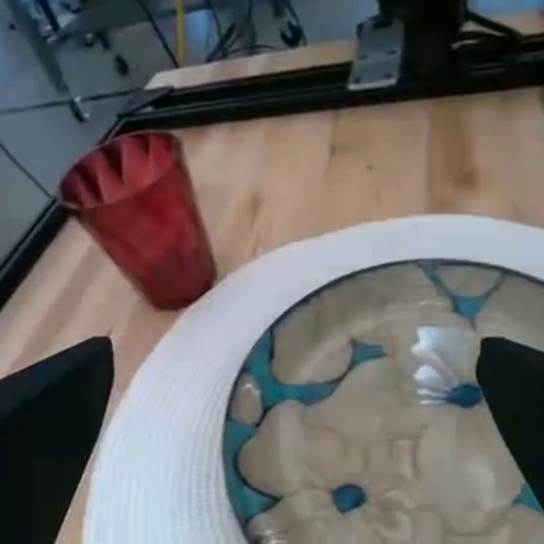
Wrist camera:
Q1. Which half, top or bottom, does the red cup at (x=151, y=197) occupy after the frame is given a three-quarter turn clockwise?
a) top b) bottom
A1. b)

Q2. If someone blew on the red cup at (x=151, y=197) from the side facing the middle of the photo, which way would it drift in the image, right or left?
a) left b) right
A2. a)

